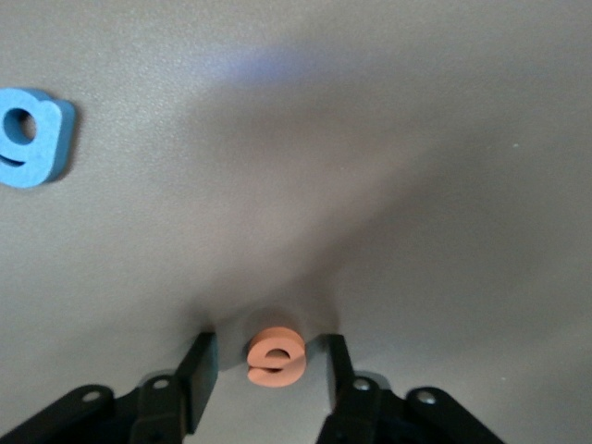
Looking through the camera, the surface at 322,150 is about 5.2 inches away.
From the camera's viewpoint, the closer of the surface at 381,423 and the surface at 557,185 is the surface at 381,423.
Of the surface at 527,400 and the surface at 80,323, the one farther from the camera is the surface at 527,400.
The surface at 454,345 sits 6.4 inches from the camera.
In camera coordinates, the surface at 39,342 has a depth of 5.9 inches.
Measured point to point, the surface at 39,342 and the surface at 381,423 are 5.6 inches apart.
